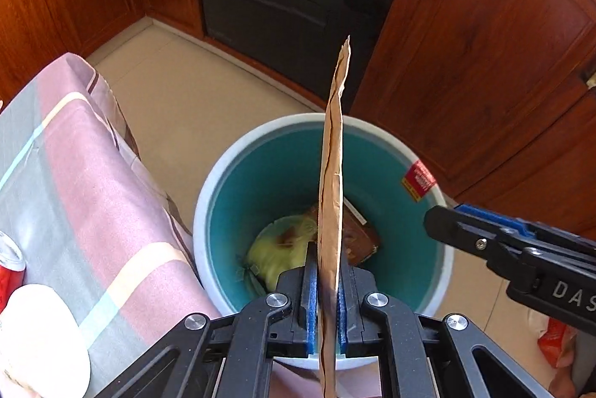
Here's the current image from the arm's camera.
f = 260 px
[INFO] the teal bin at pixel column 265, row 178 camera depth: 0.29 meters
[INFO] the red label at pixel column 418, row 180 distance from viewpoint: 0.26 meters
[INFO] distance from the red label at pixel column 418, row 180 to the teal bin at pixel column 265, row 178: 0.17 meters
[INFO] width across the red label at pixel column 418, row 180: 0.03 meters
